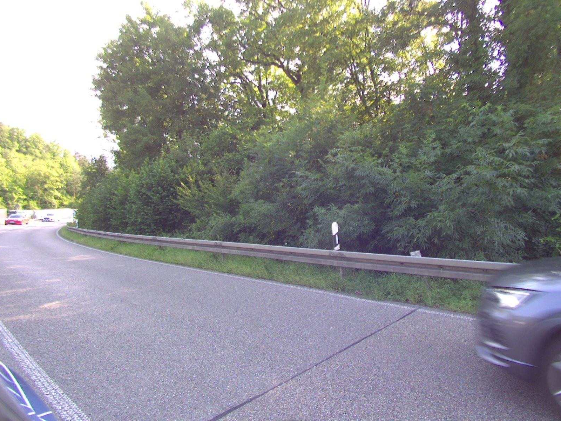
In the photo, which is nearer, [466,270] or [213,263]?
[466,270]

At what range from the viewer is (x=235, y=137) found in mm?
21998

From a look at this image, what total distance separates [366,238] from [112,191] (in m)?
18.2

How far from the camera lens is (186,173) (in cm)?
1585

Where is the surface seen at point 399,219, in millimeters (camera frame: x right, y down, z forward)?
(2832, 202, 8177)

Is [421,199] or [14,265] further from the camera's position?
[14,265]

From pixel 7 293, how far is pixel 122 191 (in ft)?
49.9

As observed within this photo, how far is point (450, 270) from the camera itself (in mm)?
6617

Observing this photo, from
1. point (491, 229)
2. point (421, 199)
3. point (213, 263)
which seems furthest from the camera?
point (213, 263)

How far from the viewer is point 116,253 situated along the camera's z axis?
49.2ft

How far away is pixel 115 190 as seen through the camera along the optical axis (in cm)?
2299

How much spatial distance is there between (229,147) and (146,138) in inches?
327

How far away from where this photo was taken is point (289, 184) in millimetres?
10946

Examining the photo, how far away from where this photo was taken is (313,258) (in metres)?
7.43

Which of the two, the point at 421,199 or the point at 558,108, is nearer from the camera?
the point at 421,199

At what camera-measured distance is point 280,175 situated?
1213cm

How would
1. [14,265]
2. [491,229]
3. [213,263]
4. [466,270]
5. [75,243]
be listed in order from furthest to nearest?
1. [75,243]
2. [14,265]
3. [213,263]
4. [491,229]
5. [466,270]

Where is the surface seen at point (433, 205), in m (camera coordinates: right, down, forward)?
(3.23, -0.10, 7.27)

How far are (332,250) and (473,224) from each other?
306 centimetres

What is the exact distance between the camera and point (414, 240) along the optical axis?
6688 millimetres

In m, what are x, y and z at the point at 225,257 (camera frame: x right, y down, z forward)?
(-1.50, 1.27, 9.77)

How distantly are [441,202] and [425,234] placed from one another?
868mm

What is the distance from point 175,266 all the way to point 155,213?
851cm
